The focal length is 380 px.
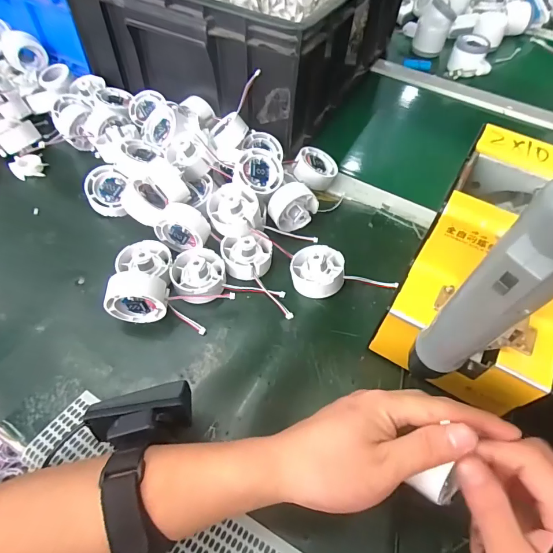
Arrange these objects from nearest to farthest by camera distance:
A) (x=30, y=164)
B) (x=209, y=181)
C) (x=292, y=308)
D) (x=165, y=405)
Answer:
(x=165, y=405) → (x=292, y=308) → (x=209, y=181) → (x=30, y=164)

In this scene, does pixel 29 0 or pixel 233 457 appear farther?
pixel 29 0

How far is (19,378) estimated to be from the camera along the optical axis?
350 mm

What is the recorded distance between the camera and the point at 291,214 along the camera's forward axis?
427 millimetres

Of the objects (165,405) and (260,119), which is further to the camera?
(260,119)

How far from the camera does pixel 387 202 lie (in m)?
0.48

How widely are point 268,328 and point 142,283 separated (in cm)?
12.4

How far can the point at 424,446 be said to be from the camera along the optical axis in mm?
221

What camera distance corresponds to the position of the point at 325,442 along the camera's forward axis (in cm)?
21.9

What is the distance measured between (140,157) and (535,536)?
464 millimetres

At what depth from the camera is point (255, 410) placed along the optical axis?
0.32 meters

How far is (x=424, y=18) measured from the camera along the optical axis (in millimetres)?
728

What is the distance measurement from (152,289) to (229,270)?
3.51 inches

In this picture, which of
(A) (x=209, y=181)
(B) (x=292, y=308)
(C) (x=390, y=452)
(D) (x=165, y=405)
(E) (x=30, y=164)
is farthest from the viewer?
(E) (x=30, y=164)

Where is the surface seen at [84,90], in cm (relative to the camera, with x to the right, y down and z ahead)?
(-27.9, -26.9, 54.5)

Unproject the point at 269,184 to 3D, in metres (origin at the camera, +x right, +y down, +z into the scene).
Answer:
(-0.008, -0.104, 0.426)

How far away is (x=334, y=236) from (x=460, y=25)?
0.63 meters

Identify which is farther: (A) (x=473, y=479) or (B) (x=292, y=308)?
(B) (x=292, y=308)

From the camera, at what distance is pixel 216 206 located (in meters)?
0.41

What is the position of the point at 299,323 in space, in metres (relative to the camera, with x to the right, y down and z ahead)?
(0.023, 0.046, 0.369)

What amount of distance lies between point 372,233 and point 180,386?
280 millimetres

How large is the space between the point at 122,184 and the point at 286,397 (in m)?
0.30

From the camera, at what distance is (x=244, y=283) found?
40.2 centimetres
